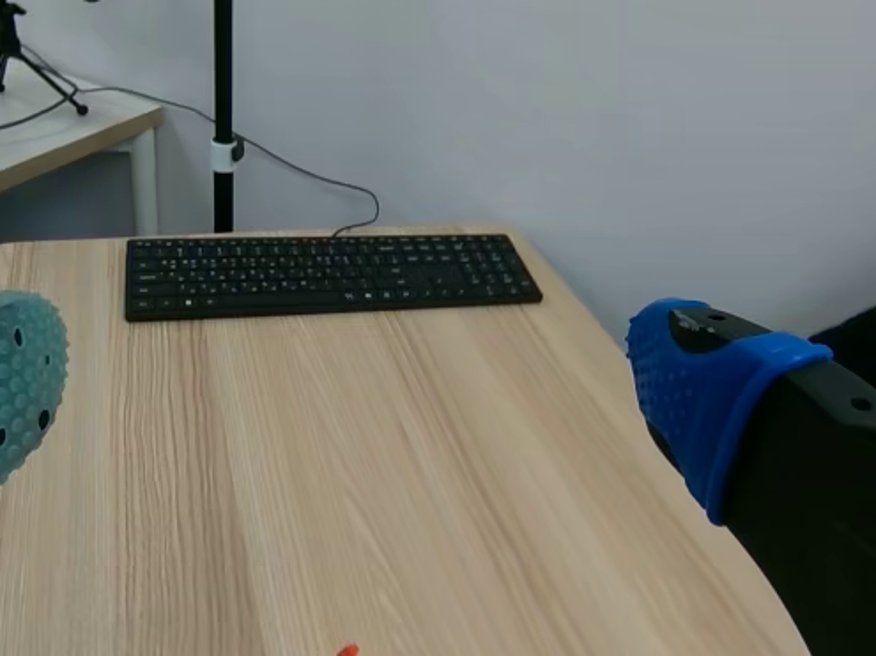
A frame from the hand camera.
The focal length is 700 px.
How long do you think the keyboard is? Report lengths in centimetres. around 40.7 cm
